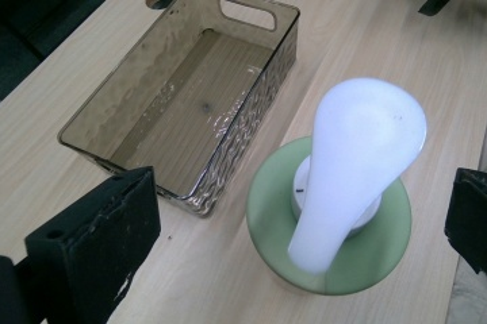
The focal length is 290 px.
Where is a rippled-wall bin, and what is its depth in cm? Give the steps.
Pixel: (260, 81)
Edges: (130, 51), (261, 119)
Size in pixels = √((261 - 130)² + (119 - 51)²) = 148 px
True size ≈ 16.5 cm
Depth = focal length · true size / size in pixels = 290 · 16.5 / 148 = 32.3 cm
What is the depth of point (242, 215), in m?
0.324
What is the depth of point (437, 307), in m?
0.281
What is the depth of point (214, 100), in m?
0.386
